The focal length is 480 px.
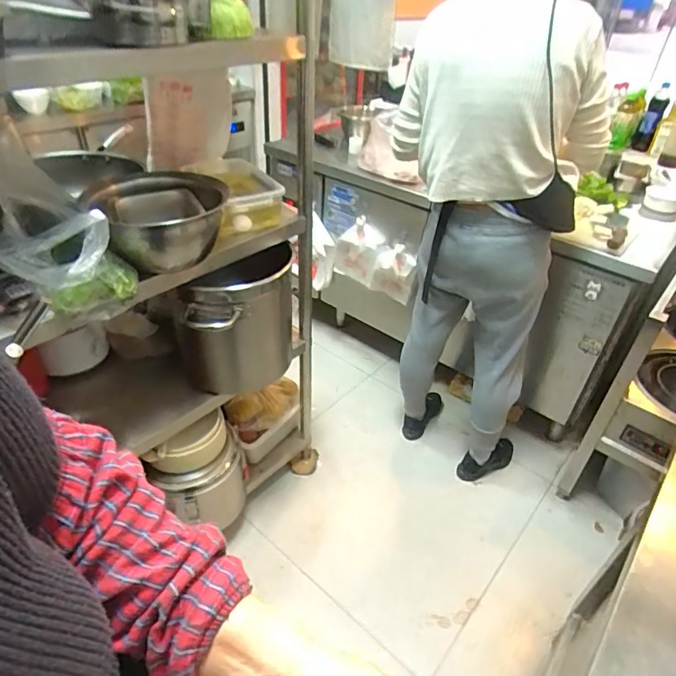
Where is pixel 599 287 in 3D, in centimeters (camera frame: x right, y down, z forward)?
(74.6, -14.3, 137.2)

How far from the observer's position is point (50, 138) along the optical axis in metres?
2.31

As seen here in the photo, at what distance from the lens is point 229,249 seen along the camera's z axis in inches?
41.70

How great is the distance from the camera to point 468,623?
51.85 inches

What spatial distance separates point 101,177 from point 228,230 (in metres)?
0.37

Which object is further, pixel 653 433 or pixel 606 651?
pixel 653 433

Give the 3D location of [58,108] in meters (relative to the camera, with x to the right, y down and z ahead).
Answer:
(-1.351, -1.113, 2.331)

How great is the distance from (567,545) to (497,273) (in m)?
0.89

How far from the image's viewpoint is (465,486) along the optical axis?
5.485 feet

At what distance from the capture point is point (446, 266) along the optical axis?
1302mm

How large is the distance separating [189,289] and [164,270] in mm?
99

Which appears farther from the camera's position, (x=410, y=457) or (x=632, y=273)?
(x=410, y=457)

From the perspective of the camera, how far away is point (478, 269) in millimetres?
1271

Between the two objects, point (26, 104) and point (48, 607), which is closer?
point (48, 607)

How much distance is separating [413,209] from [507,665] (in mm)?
1364

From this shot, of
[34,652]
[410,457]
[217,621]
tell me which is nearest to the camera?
[34,652]

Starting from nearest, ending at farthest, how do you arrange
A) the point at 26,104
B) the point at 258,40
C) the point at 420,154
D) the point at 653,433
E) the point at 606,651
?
the point at 606,651 → the point at 258,40 → the point at 420,154 → the point at 653,433 → the point at 26,104

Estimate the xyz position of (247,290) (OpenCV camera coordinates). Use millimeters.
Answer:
(-193, -102, 1031)

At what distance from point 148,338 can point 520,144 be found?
3.291 ft

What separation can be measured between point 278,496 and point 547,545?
2.827 ft

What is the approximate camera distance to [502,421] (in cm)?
153.4

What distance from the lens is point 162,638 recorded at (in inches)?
12.34

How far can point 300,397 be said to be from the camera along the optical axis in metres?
1.60
